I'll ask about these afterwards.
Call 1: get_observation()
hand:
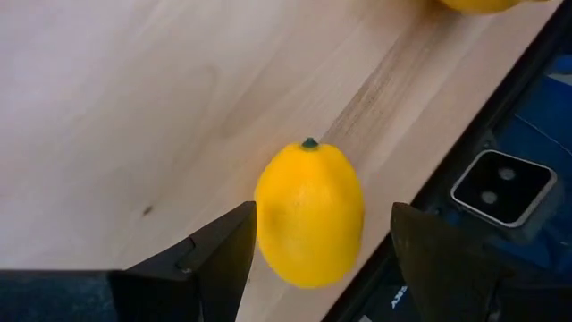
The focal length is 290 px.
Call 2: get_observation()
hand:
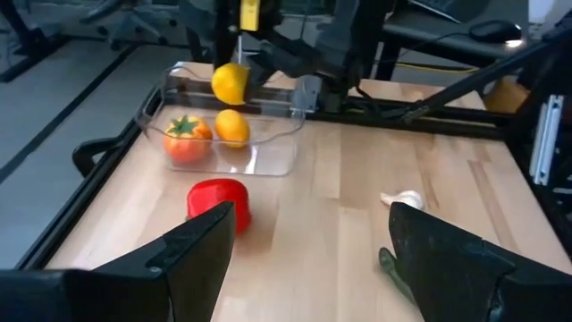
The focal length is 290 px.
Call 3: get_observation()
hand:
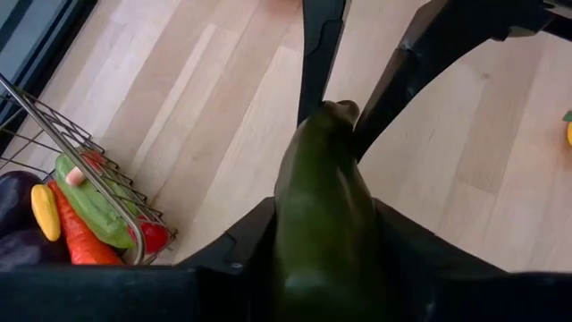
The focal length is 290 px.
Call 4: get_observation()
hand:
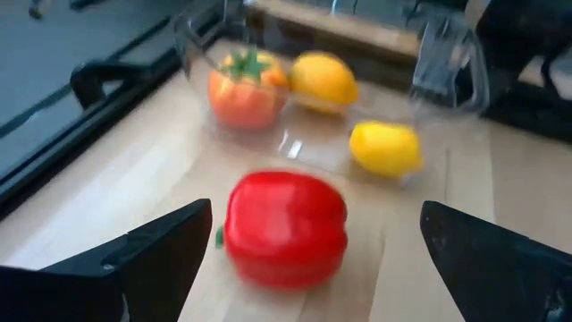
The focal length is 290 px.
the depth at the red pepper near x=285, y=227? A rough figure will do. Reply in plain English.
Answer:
The camera sees the red pepper near x=285, y=227 at a depth of 7 inches.
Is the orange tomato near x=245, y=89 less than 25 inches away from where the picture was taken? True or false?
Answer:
True
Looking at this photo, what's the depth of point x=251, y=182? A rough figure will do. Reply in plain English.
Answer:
Point x=251, y=182 has a depth from the camera of 7 inches.
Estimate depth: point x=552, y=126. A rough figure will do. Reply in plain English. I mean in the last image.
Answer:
The camera sees point x=552, y=126 at a depth of 13 inches.
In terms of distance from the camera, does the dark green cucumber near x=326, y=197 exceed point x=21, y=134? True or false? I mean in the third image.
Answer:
False
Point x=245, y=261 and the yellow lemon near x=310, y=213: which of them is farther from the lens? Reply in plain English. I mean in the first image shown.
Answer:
Of point x=245, y=261 and the yellow lemon near x=310, y=213, the one sitting further away is the yellow lemon near x=310, y=213.
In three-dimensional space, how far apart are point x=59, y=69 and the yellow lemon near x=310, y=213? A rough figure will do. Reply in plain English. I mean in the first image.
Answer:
A string stretched from point x=59, y=69 to the yellow lemon near x=310, y=213 would measure 4 inches.
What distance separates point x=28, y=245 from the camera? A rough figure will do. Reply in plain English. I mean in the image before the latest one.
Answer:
From the lens, point x=28, y=245 is about 10 inches away.
